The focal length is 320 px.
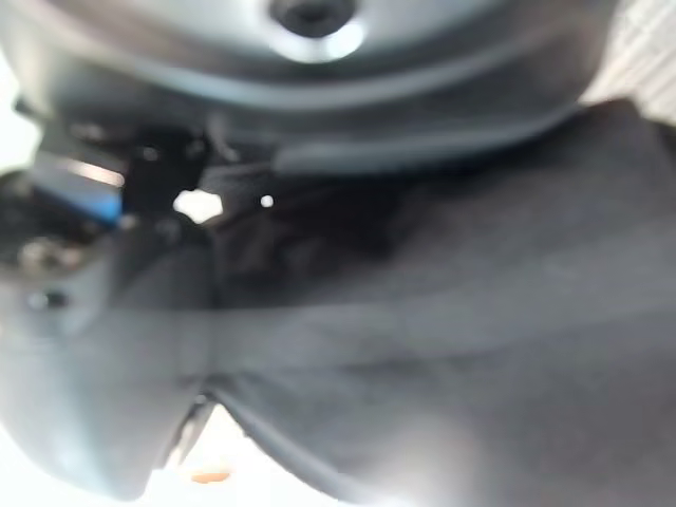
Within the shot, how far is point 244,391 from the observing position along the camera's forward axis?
0.215ft

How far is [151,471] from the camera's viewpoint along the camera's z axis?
6.1cm

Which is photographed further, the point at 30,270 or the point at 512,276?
the point at 512,276

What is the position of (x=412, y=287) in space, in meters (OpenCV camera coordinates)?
(0.015, 0.005, 0.065)

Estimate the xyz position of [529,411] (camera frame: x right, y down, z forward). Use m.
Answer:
(0.037, 0.028, 0.061)

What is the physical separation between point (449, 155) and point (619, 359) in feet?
0.167

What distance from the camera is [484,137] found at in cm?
6.5

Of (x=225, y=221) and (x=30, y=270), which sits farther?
(x=225, y=221)

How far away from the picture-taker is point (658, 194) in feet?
0.205

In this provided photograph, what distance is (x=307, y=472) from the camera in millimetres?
63

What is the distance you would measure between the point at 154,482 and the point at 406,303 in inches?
2.49

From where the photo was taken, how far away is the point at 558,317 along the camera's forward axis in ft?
0.204

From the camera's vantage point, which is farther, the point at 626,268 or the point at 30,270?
the point at 626,268

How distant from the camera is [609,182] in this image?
0.065m

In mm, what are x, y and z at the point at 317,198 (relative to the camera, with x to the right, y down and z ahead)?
(-5, -15, 73)

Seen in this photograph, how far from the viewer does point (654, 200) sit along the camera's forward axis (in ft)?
0.204

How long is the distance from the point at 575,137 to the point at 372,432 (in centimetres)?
7.6

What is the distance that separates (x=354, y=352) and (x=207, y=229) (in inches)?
1.45

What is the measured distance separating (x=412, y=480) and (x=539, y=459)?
0.024 meters

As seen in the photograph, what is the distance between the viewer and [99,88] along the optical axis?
0.169 ft

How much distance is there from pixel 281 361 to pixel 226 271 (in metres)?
0.022
